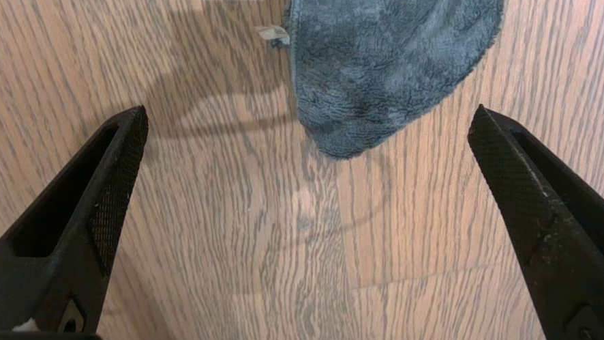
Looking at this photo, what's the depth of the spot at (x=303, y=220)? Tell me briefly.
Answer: The spot at (x=303, y=220) appears at a camera distance of 0.33 m.
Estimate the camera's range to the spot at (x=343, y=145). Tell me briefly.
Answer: Measured from the camera, the spot at (x=343, y=145) is 0.26 m away.
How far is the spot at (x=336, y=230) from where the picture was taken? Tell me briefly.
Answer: The distance between the lens and the spot at (x=336, y=230) is 0.34 m.
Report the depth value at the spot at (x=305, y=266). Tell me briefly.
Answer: Measured from the camera, the spot at (x=305, y=266) is 0.35 m away.
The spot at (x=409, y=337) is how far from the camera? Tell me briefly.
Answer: The estimated depth of the spot at (x=409, y=337) from the camera is 0.41 m.
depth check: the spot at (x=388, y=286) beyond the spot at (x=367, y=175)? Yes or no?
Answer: yes
